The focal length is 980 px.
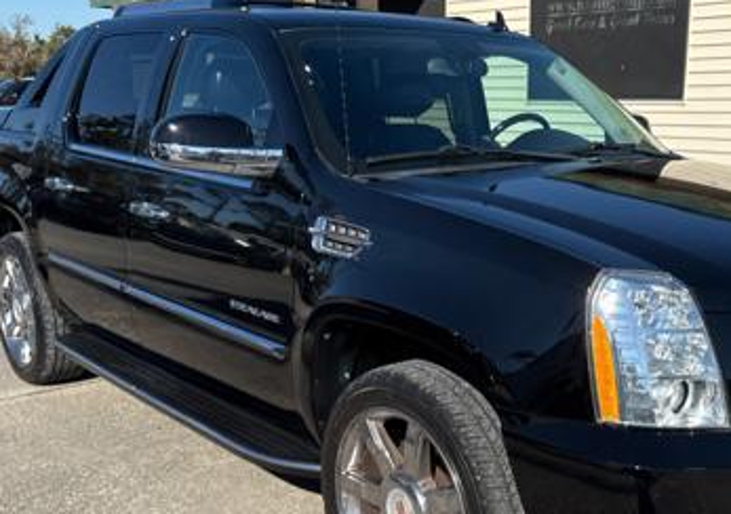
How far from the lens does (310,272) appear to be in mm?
3104

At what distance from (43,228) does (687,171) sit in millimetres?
3071

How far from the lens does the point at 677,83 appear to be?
9438 millimetres

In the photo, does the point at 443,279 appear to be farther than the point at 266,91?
No

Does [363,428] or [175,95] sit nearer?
[363,428]

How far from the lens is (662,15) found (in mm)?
9435

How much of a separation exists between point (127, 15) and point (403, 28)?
139cm

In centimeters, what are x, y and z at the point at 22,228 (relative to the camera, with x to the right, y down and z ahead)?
(-175, -14, 532)

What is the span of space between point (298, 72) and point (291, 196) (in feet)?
1.58

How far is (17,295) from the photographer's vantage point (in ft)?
17.9

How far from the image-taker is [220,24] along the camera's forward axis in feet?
12.6

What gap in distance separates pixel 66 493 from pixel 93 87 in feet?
6.00

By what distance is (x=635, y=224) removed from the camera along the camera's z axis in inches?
104

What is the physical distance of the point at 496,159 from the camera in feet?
11.3

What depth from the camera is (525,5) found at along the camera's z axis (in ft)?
35.8

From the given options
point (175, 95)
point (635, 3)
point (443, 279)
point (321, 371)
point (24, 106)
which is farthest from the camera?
point (635, 3)

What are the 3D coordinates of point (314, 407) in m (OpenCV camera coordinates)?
(-0.16, 0.49, 3.22)

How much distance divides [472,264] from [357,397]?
556mm

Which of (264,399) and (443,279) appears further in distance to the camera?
(264,399)

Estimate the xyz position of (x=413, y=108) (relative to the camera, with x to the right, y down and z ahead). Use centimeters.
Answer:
(18, -53, 355)

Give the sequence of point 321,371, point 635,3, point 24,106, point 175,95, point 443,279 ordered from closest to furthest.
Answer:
point 443,279, point 321,371, point 175,95, point 24,106, point 635,3

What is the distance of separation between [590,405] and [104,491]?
7.96 ft

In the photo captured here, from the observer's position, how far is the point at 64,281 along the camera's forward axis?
4.85 meters
